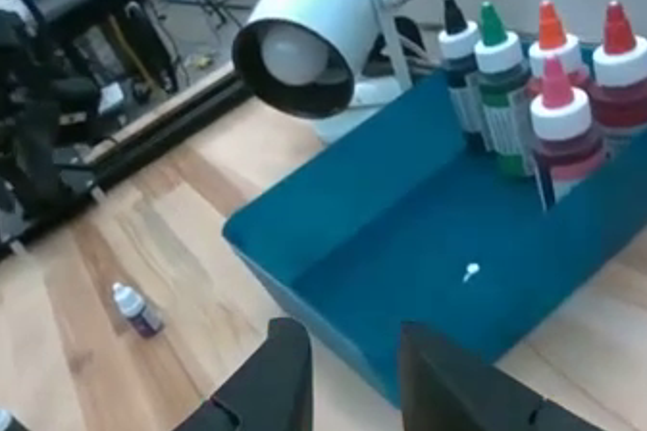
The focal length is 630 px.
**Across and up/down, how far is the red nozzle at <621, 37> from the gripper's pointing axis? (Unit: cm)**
Right 15.5 cm, up 4.0 cm

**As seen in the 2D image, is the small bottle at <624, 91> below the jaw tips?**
No

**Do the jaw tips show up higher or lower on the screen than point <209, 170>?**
Lower

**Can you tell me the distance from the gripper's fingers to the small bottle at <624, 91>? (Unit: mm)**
286 mm

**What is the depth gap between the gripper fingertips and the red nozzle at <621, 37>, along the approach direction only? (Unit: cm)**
23.7 cm

